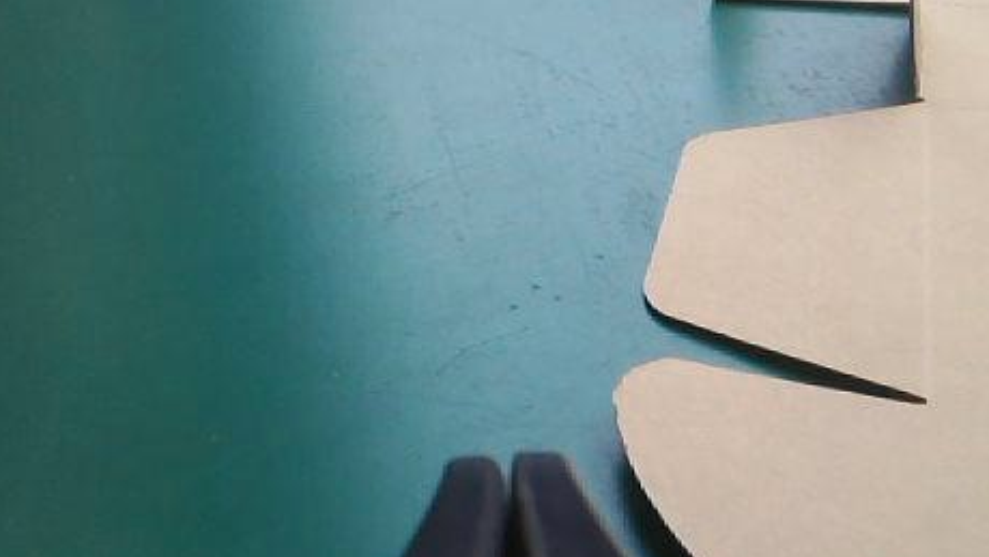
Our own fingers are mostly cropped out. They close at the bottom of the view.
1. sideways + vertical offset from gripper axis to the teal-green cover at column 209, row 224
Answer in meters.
Left by 0.123m, down by 0.079m
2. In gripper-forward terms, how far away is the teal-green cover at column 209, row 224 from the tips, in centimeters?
Approximately 33.4cm
